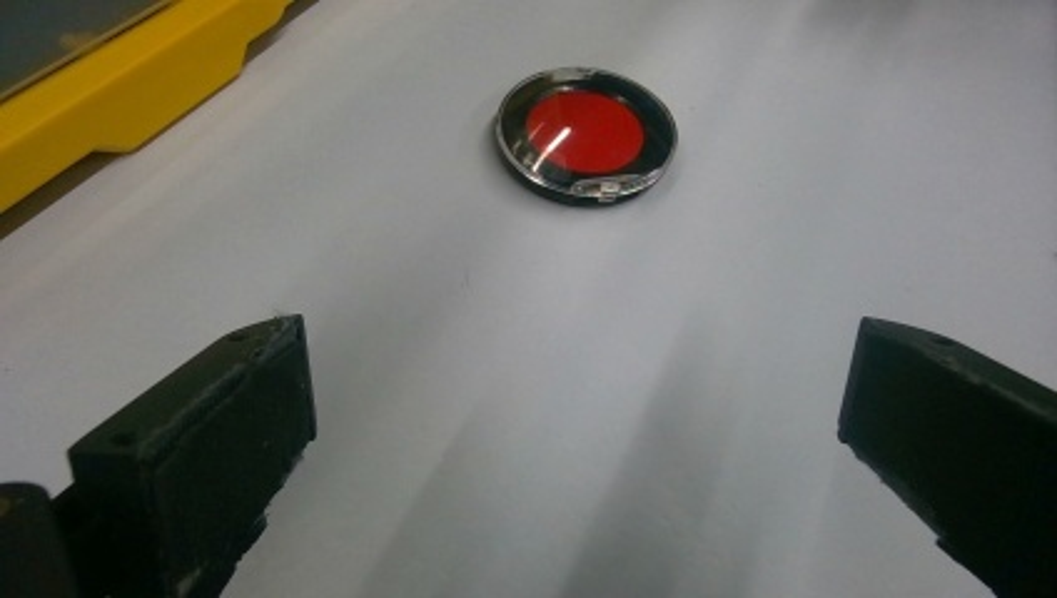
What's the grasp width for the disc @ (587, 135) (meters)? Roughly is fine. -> roughly 0.06 m
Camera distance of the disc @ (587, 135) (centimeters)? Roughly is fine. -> roughly 19 cm
